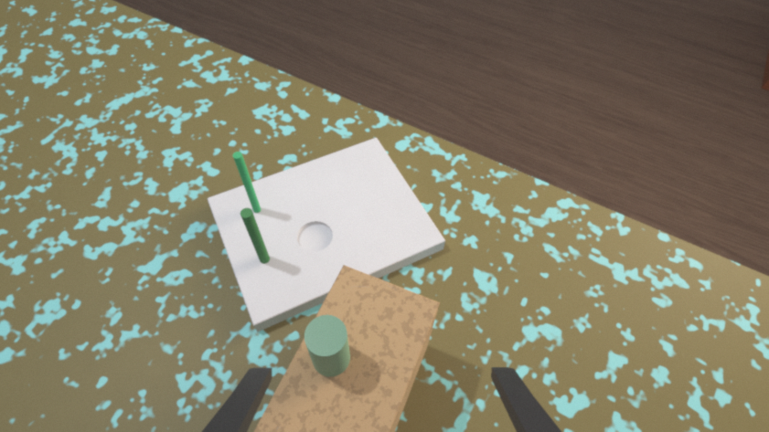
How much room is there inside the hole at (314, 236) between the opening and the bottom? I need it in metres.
Approx. 0.003 metres
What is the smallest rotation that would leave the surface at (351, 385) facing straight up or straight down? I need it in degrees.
Approx. 0°
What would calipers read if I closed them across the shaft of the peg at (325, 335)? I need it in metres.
Approx. 0.016 metres
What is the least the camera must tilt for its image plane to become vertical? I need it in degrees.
Approx. 56°
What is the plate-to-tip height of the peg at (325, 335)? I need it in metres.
Approx. 0.028 metres
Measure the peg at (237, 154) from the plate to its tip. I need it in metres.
Approx. 0.053 metres
